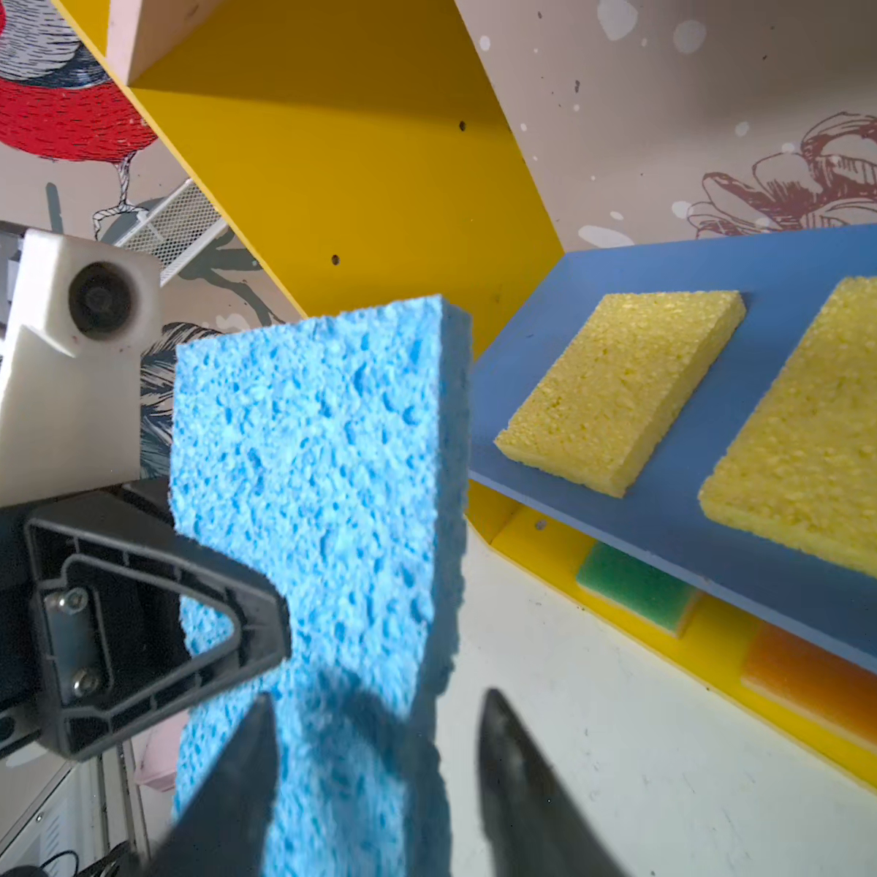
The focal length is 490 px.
1. The gripper should point straight at the blue sponge at (319, 454). How far must it move in each in-plane direction?
[A] 0.01 meters to the left, then 0.04 meters down [B] 0.01 meters to the left, then 0.04 meters up
[B]
2. Would the hand remain short of the blue sponge at (319, 454) following a 0.05 meters forward move along its axis?
[A] Yes [B] No
[B]
